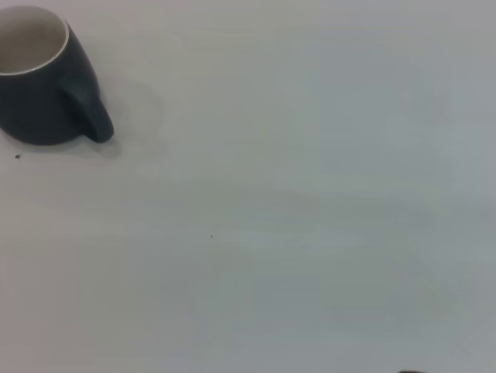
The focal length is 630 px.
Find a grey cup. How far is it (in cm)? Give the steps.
Pixel: (36, 88)
Edge pixels: (52, 11), (52, 145)
Size in pixels = 145 - 11 = 134 px
Real size ≈ 11.1 cm
Distance from the camera = focal length × real size / size in pixels = 630 × 11.1 / 134 = 52.2 cm
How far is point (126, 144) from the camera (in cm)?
56.8
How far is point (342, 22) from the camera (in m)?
0.649
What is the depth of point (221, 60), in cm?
61.9
